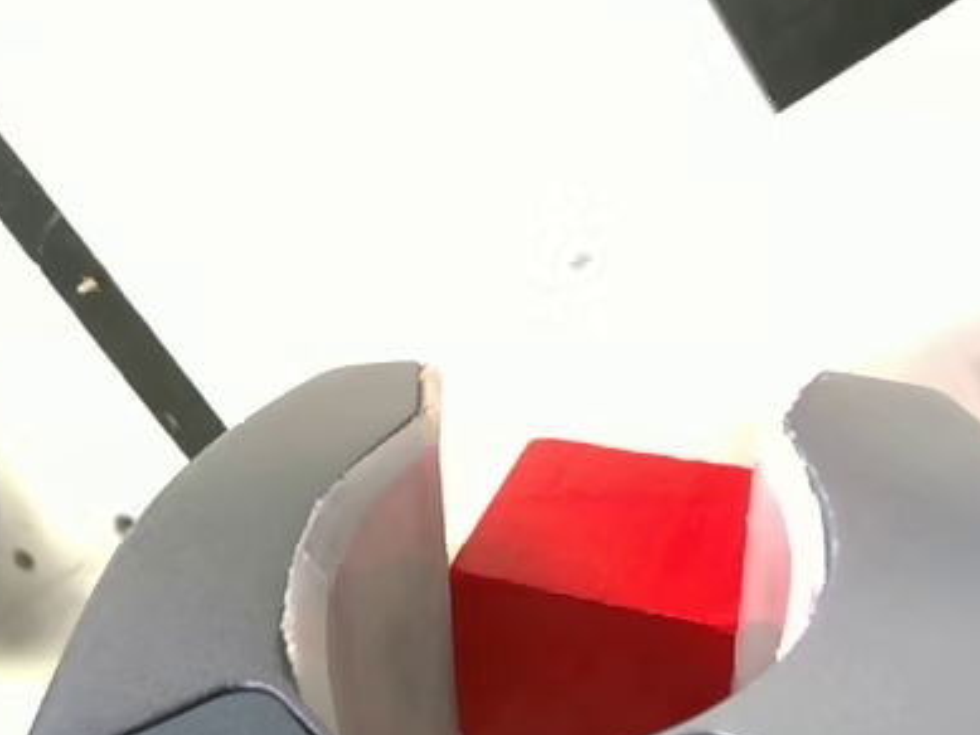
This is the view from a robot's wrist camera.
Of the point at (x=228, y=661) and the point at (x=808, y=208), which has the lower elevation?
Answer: The point at (x=808, y=208) is lower.
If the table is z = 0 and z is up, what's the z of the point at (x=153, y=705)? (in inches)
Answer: Its height is 7.2 inches.
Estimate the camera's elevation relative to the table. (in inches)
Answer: The camera is at 9.1 inches.
